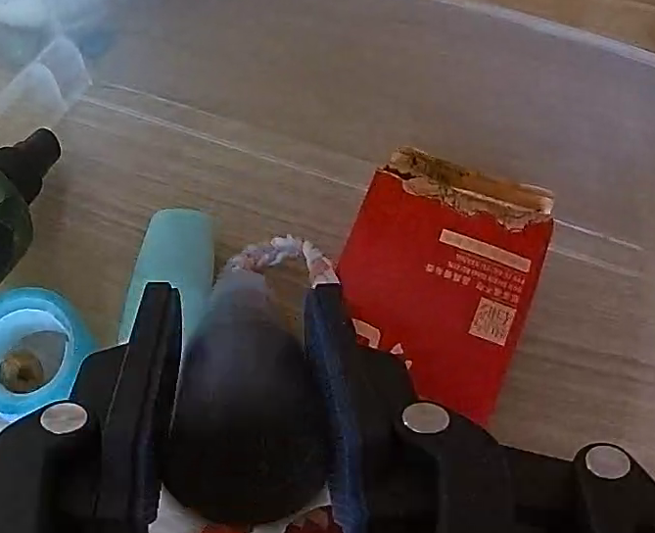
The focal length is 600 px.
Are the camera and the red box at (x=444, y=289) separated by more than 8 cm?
yes
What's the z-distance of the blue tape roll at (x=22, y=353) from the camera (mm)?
158 mm
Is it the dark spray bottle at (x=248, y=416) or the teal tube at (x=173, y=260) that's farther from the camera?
the teal tube
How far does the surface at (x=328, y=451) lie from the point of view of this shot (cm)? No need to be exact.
9 cm
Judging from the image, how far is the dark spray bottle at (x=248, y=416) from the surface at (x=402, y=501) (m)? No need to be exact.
0.03 m
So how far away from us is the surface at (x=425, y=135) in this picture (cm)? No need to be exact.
19 cm
